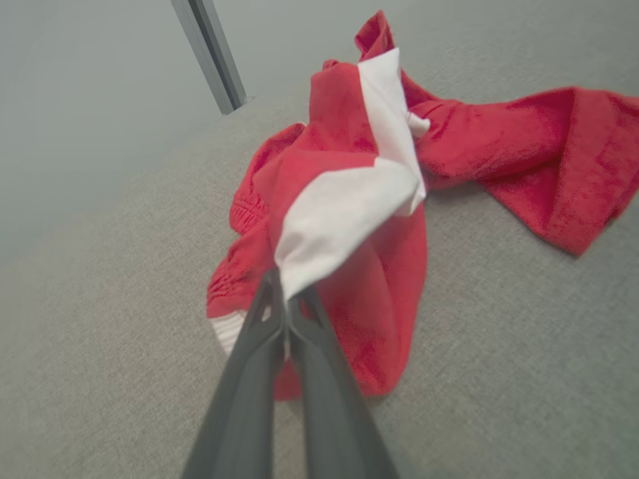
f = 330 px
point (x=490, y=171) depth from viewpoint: 19 cm
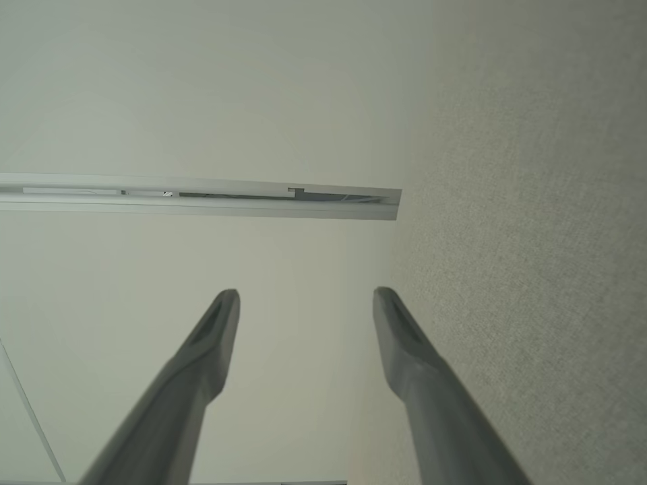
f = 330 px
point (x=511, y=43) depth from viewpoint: 22 cm
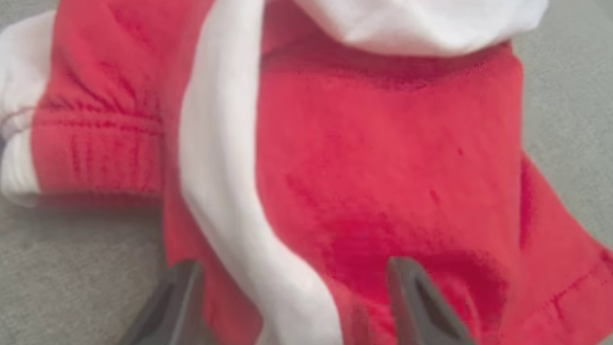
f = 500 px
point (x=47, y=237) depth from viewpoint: 13 cm
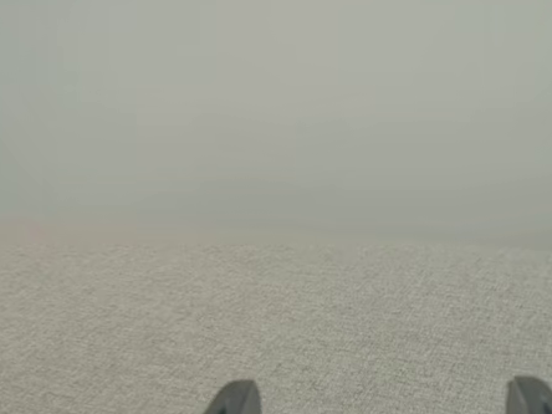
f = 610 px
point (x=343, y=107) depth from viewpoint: 64 cm
